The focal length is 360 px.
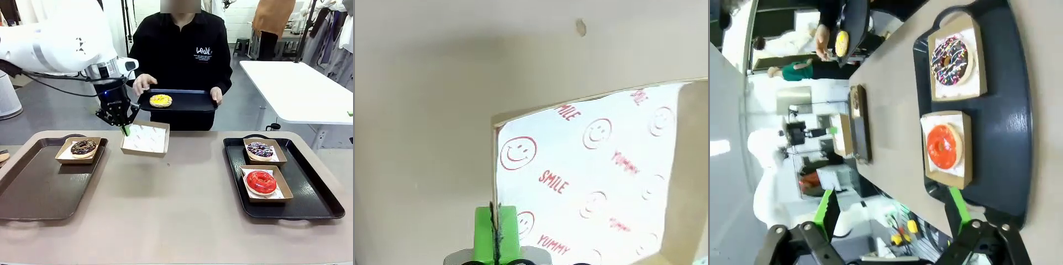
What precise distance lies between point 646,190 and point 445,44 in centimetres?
20.5

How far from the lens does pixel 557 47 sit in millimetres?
326

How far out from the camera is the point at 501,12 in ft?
0.990

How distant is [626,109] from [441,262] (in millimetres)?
293

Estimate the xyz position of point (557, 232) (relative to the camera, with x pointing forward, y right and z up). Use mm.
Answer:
(188, 14, -53)

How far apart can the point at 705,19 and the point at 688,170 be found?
248 mm

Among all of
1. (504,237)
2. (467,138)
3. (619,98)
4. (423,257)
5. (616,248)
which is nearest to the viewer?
(504,237)

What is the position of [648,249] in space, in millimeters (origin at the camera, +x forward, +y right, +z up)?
(218, 77, -77)

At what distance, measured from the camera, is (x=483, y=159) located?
344 mm

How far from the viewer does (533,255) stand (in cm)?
11.8

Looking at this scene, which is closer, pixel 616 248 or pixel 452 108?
pixel 616 248

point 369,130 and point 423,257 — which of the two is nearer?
point 369,130

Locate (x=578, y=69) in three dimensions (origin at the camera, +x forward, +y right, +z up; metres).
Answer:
(0.339, 0.046, 0.060)

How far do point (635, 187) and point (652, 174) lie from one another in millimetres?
13

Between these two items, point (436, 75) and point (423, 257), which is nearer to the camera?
point (436, 75)

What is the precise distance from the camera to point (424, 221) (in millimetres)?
349

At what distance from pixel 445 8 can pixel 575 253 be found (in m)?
0.221

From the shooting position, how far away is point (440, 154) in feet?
1.083

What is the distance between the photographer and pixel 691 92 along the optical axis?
178 mm

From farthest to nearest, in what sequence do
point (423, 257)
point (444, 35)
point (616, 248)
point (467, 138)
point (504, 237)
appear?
point (423, 257), point (467, 138), point (444, 35), point (616, 248), point (504, 237)

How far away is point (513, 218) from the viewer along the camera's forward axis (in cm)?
13.2

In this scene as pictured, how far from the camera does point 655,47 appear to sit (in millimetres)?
354
